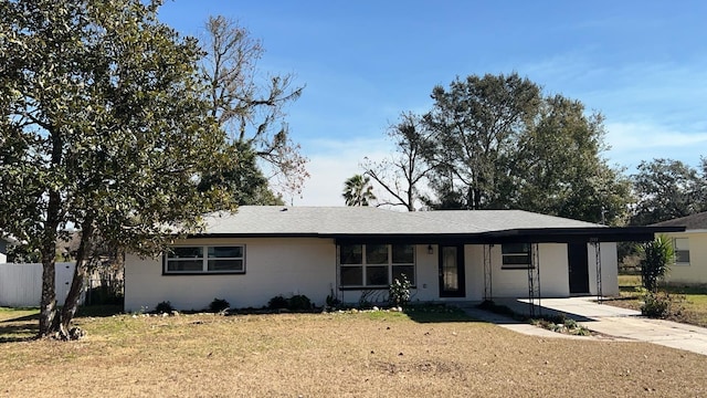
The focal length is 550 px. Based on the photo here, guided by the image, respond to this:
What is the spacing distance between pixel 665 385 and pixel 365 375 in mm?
3972

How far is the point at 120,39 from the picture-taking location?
428 inches

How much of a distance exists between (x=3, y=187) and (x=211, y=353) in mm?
4713

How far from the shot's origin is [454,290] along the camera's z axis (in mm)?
18375

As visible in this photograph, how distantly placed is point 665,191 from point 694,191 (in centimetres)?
212

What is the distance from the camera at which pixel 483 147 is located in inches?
1570

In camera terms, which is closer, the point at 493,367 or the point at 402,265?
the point at 493,367

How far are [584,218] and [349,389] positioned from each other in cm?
2751

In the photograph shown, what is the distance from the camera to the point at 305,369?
8.26m

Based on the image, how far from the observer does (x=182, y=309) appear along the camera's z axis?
1670 centimetres

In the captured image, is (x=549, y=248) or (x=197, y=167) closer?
(x=197, y=167)

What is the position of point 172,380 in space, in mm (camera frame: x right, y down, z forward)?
(-2512, 2527, 7633)

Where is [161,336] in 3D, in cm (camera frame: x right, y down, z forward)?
(-409, 293, 1170)

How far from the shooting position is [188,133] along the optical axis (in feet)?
37.4

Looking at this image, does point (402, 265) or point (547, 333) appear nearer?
point (547, 333)

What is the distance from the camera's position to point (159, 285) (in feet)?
54.9

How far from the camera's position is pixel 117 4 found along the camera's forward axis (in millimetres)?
11125

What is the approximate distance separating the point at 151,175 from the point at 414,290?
994cm

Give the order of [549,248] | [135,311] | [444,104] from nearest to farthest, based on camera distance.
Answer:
[135,311] → [549,248] → [444,104]

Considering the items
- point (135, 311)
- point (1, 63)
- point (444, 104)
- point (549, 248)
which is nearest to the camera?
point (1, 63)

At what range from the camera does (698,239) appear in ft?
78.4

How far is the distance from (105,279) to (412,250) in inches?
432

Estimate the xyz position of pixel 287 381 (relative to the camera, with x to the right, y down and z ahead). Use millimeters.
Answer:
(-899, 2501, 7508)
